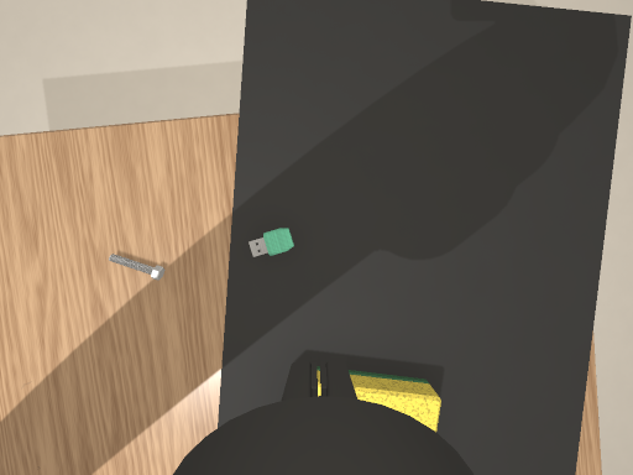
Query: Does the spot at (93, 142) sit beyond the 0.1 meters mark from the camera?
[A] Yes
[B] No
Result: A
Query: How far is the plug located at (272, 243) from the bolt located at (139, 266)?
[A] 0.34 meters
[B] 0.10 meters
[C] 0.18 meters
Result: B
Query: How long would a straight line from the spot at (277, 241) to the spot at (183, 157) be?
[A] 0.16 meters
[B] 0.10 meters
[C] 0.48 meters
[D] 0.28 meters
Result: B
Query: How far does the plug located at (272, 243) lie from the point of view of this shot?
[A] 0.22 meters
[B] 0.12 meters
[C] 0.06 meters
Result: A
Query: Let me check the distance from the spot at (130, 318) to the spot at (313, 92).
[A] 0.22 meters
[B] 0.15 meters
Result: A
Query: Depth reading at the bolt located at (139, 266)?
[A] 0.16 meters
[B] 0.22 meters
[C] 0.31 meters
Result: B
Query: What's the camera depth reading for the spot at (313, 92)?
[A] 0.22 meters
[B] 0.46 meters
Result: A
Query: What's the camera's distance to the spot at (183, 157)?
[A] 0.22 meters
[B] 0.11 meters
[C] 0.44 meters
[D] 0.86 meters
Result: A
